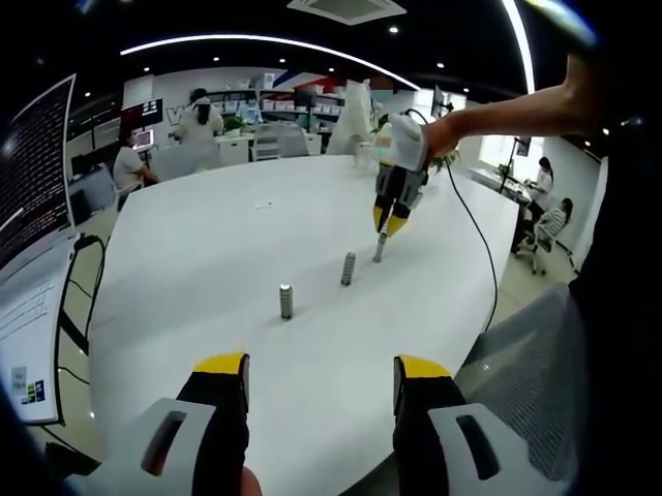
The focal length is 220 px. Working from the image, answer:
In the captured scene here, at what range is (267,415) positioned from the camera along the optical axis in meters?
0.178

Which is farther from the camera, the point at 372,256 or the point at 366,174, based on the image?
the point at 366,174

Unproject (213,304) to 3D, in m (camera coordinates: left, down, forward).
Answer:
(0.167, 0.069, 0.292)

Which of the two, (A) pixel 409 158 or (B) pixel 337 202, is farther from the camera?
(B) pixel 337 202

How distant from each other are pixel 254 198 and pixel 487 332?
0.671m

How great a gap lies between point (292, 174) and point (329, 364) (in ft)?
2.708

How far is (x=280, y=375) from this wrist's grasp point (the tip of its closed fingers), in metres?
0.140

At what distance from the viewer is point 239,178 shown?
817mm

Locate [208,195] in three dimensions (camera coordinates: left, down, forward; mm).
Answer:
(395, -210, 641)

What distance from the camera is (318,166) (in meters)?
1.048

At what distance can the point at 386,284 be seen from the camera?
1.195 feet

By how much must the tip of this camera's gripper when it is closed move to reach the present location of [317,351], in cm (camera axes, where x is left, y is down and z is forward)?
(1.4, 5.7, 13.7)

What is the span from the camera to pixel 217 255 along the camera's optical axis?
1.268 feet

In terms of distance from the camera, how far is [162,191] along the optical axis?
2.272ft

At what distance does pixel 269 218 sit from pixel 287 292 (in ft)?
1.033

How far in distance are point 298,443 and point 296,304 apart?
19.5cm

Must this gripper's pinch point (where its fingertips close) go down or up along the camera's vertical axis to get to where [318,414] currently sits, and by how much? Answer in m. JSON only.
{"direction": "down", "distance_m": 0.105}

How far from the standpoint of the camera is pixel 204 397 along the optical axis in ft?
0.201

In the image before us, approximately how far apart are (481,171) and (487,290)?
3874 mm

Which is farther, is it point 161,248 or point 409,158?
point 161,248

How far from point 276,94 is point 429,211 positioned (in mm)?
5706

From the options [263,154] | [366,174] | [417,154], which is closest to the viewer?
[417,154]

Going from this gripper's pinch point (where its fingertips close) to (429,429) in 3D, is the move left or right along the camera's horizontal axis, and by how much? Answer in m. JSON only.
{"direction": "right", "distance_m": 0.030}

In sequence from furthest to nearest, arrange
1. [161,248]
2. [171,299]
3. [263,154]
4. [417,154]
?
[263,154]
[161,248]
[171,299]
[417,154]

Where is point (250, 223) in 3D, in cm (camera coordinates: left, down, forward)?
(17.9, -8.2, 49.8)

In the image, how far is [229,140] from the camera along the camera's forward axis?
8.062 ft

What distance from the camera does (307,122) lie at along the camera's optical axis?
379.9 centimetres
